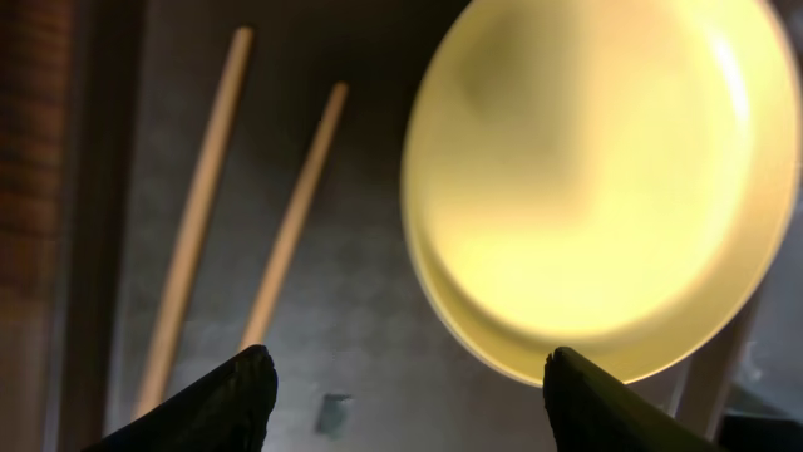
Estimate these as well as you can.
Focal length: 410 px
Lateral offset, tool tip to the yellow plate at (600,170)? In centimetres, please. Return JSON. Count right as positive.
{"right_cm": 8.8}
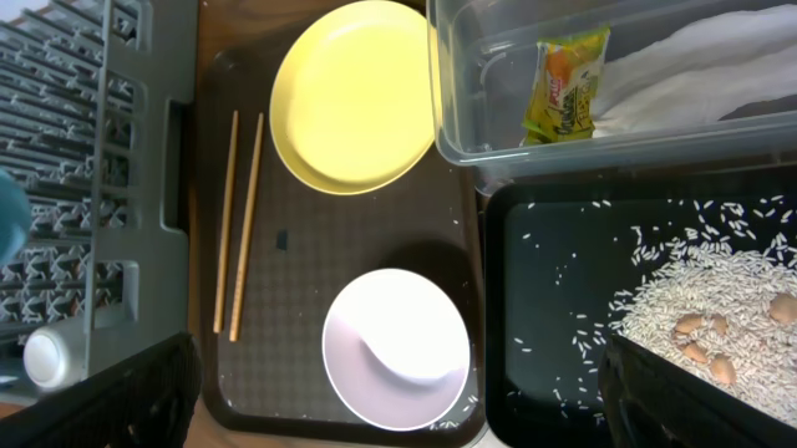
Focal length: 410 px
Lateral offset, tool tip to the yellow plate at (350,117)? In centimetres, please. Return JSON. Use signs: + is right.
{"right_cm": -4.5}
